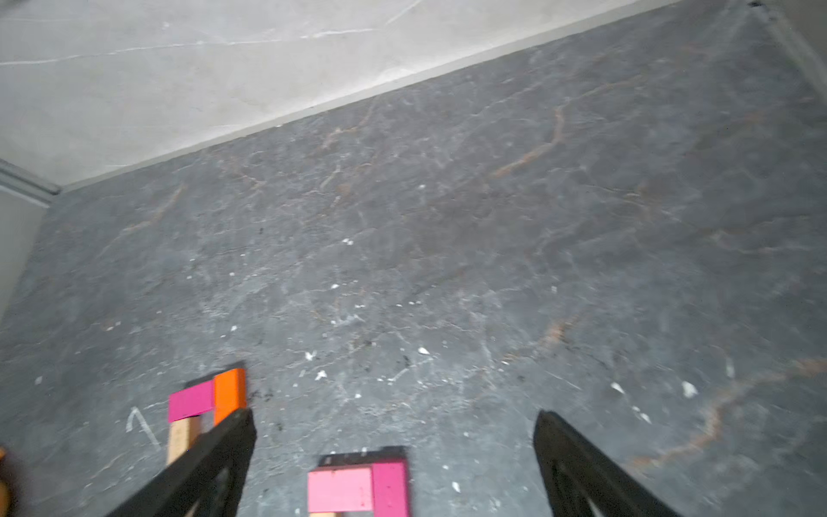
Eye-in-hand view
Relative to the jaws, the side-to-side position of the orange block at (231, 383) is 18.3cm left.
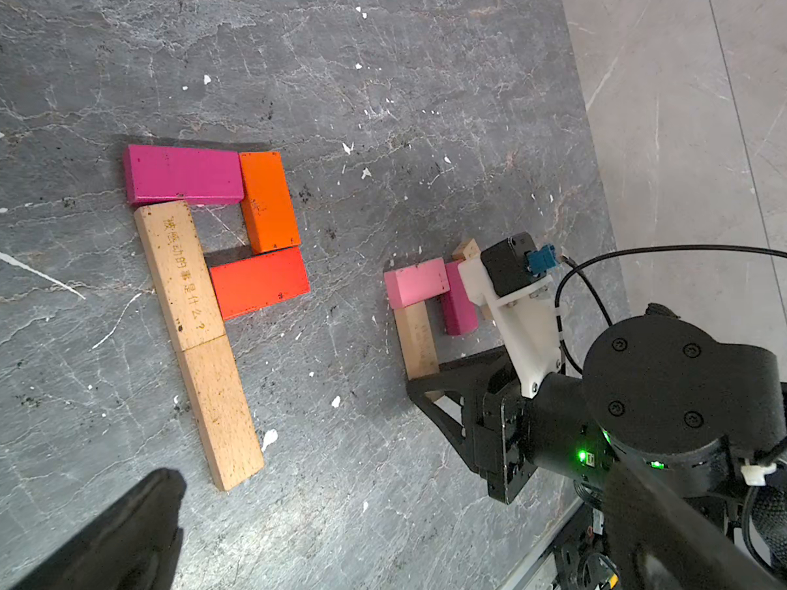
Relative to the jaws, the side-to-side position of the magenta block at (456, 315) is 5.3cm right.
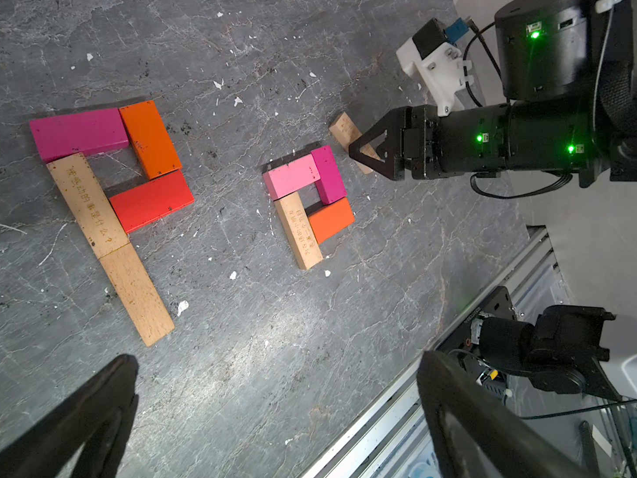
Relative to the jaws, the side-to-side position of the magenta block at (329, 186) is 5.6cm right.
